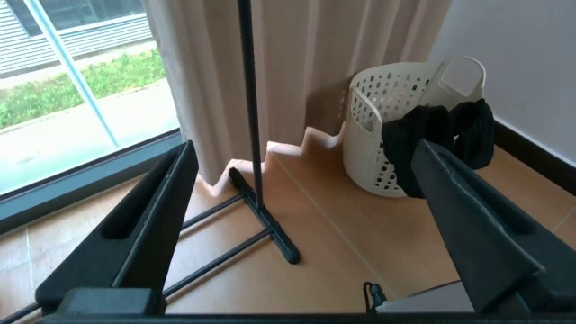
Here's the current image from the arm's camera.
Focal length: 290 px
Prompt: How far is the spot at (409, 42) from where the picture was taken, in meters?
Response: 1.149 meters.

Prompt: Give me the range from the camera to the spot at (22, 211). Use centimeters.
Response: 93.8 centimeters.

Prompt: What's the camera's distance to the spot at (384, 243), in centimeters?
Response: 94.8 centimeters.

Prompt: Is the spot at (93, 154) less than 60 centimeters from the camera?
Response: Nope.

